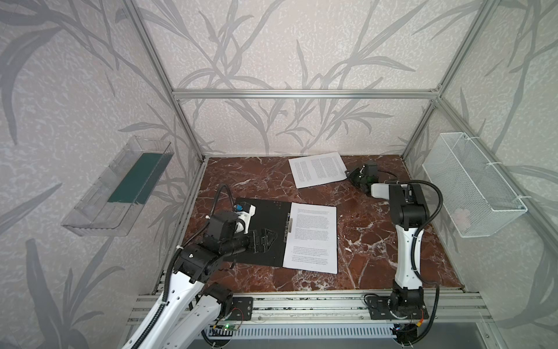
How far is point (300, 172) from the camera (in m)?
1.161
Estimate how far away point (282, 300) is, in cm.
78.6
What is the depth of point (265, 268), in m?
0.848
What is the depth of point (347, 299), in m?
0.791
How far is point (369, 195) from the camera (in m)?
0.880
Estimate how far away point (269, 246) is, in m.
0.643
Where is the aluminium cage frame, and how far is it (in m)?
(239, 298), 0.768 m
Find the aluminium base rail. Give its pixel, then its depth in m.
(345, 307), 0.768 m
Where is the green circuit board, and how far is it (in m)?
(227, 329), 0.715 m
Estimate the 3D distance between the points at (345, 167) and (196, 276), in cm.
91.7
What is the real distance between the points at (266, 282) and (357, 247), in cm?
39.7
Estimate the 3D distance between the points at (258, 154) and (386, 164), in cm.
73.8
